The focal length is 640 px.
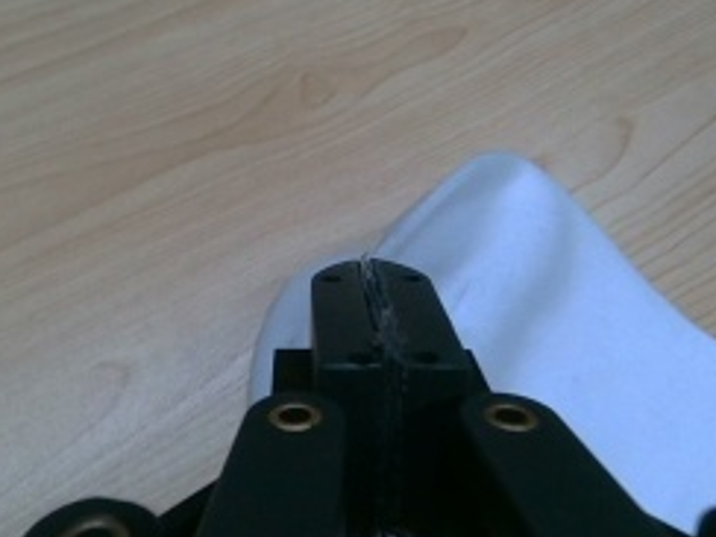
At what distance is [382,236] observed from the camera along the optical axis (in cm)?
18.2

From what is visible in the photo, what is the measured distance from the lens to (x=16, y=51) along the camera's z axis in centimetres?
20.6

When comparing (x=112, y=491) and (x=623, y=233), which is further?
(x=623, y=233)

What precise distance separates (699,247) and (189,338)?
5.66 inches

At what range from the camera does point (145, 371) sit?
0.157m

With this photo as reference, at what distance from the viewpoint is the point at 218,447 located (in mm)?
150

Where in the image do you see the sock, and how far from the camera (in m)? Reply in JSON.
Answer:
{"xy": [632, 353], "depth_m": 0.165}

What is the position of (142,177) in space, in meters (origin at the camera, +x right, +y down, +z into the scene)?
(-0.064, -0.027, 0.185)

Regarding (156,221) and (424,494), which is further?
(156,221)

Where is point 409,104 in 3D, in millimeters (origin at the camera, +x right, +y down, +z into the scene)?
(16, -52, 206)

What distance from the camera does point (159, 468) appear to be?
0.146m

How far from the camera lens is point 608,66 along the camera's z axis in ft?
0.720

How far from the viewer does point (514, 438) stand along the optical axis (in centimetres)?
7.0

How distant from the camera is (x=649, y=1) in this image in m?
0.236

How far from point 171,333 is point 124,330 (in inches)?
0.49

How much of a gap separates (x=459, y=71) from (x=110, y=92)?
114 mm

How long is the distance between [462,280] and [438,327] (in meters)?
0.075

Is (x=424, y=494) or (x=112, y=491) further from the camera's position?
(x=112, y=491)
